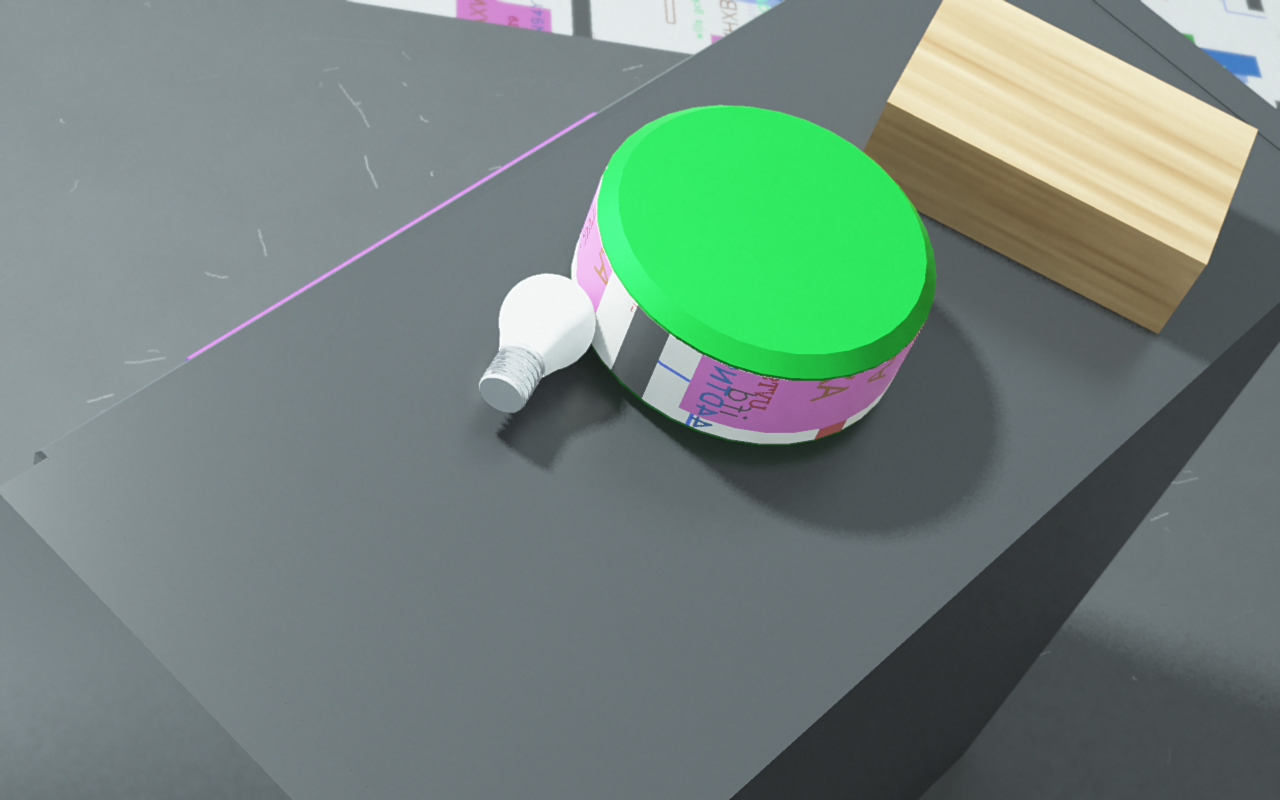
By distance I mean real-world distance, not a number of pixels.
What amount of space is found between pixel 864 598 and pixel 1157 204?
142 mm

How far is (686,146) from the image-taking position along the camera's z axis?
56.8cm

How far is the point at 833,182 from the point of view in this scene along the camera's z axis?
0.574m

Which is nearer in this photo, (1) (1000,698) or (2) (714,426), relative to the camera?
(2) (714,426)

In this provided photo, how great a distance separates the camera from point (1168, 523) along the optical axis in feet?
3.384

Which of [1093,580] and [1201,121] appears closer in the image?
[1201,121]

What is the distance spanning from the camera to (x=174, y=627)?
493mm

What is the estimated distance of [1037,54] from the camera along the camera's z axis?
2.074ft

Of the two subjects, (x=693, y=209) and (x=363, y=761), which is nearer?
(x=363, y=761)

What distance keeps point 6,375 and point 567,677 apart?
476mm

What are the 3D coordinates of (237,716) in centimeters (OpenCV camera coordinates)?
(-8.3, 6.5, 48.5)

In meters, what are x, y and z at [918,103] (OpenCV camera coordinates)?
(0.072, -0.077, 0.608)

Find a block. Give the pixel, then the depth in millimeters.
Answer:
[1061,157], 610 millimeters

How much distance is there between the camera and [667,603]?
1.739 feet

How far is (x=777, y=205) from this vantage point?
56.4 cm

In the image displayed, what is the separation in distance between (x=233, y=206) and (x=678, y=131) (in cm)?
46.8

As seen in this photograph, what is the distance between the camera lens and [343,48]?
3.523 feet

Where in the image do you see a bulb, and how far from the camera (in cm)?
(537, 338), 54.2 cm

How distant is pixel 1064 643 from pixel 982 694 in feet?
0.610
